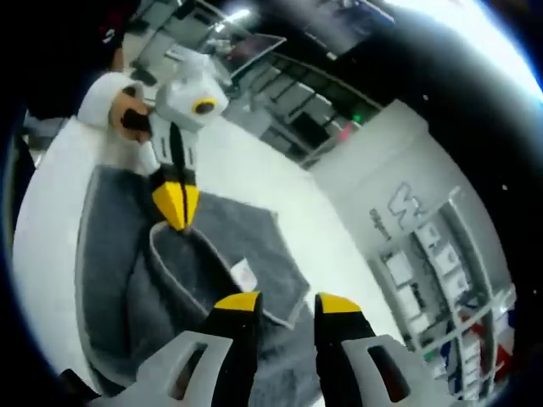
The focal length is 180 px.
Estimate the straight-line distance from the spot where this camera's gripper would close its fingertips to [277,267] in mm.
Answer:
173

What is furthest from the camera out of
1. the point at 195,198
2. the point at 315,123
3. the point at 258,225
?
the point at 315,123

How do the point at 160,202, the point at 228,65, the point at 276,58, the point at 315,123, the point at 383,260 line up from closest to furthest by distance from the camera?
the point at 160,202 < the point at 228,65 < the point at 383,260 < the point at 315,123 < the point at 276,58

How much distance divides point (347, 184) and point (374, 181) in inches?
17.08

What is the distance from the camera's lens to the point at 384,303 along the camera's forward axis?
2.480 feet

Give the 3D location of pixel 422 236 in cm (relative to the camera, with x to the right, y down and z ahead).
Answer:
(165.5, 31.1, 163.7)

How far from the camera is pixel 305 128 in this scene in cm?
321.1

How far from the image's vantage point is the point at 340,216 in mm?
2721

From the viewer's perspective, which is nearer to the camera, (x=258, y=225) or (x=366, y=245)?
(x=258, y=225)

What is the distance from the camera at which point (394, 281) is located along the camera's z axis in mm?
1829

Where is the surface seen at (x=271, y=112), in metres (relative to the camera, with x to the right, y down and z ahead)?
(-0.147, -1.370, 2.242)

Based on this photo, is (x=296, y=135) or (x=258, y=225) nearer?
(x=258, y=225)

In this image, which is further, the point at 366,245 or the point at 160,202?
the point at 366,245

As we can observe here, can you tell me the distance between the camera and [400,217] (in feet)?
7.280

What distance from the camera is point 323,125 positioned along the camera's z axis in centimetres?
355.9

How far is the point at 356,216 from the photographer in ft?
8.501

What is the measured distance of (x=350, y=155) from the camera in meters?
2.555

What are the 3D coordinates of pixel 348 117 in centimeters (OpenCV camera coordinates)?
(139.1, -197.5, 326.9)

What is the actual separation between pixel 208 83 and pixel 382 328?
0.858 meters

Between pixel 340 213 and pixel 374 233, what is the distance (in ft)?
2.056

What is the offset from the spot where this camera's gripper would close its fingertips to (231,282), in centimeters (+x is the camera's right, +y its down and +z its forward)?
(-6.4, 1.8, 4.1)

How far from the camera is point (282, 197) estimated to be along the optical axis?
539 millimetres

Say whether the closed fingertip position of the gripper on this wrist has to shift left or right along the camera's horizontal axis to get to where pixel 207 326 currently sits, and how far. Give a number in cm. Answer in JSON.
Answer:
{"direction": "left", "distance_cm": 4.4}

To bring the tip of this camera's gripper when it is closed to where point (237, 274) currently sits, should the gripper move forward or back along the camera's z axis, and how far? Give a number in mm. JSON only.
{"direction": "forward", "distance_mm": 93}

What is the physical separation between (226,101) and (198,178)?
0.523 feet

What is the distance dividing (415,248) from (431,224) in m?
0.572

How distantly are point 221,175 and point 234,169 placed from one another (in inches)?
2.61
